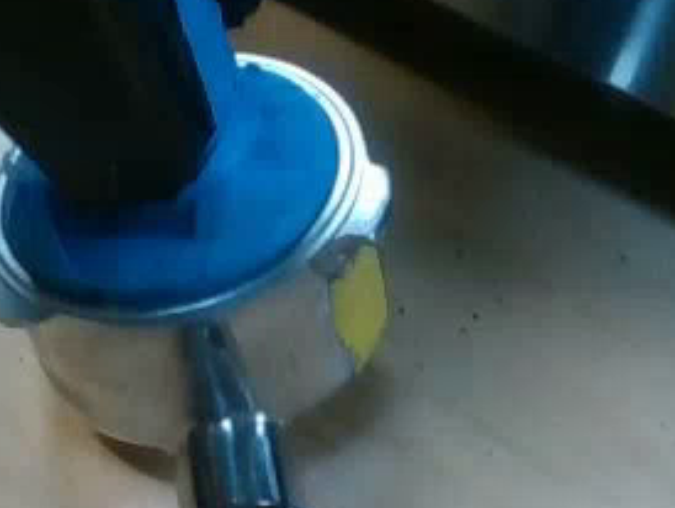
**Please report the distance between the lens and the spot at column 557, row 454. Report lengths in centimeters.**
24.8 cm

**Which one is more in the foreground, the spot at column 572, row 62 or the spot at column 250, row 136?**
The spot at column 250, row 136

**Estimate the distance from the camera to the spot at column 560, row 420. Report lengths in centimeters.**
25.3 cm

